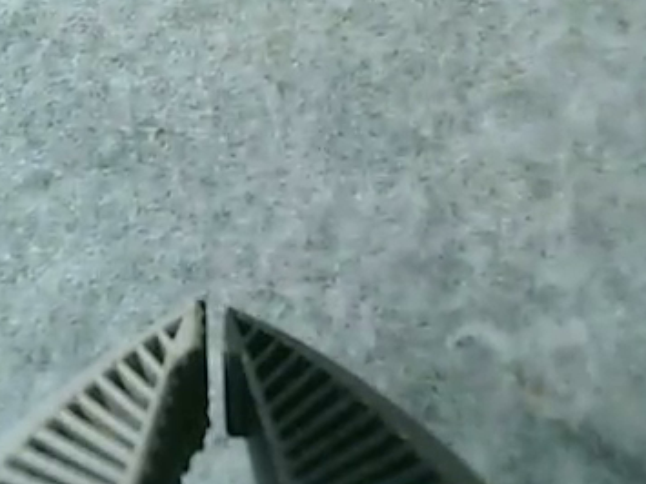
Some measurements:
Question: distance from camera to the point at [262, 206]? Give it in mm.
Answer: Approx. 181 mm

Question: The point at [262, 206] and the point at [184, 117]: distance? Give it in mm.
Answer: Approx. 31 mm

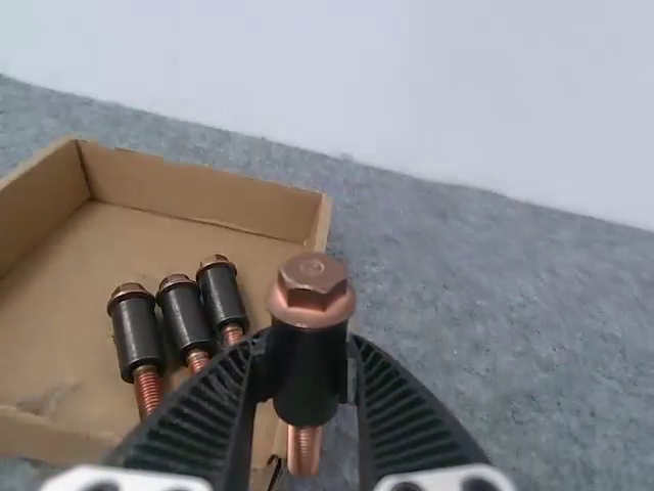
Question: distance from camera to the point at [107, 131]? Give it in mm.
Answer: Approx. 473 mm

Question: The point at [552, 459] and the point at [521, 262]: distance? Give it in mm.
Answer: Approx. 195 mm

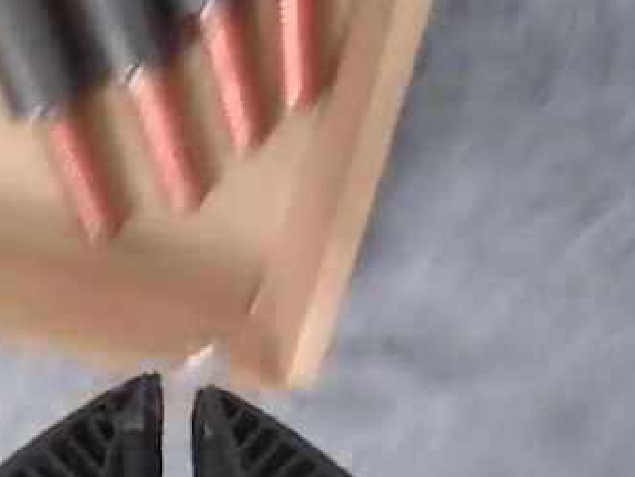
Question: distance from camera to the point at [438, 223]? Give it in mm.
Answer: Approx. 209 mm

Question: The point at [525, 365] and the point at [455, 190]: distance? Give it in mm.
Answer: Approx. 45 mm

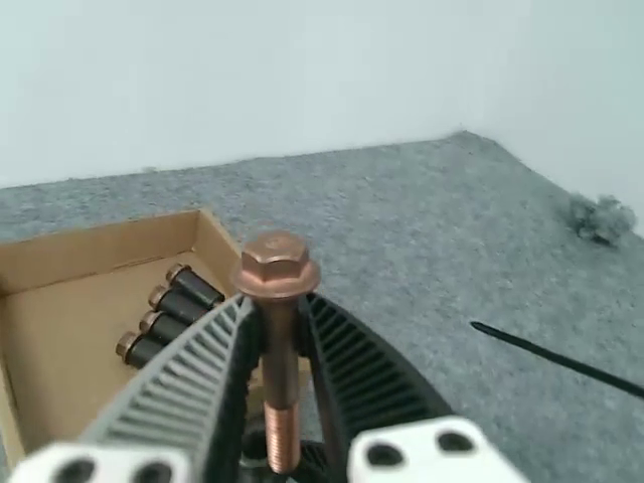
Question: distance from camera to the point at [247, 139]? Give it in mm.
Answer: Approx. 613 mm

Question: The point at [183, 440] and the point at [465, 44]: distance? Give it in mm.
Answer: Approx. 764 mm

